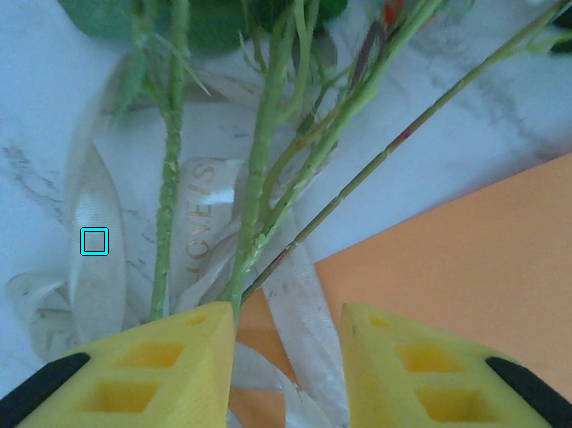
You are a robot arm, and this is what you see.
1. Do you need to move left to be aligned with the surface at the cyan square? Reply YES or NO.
YES
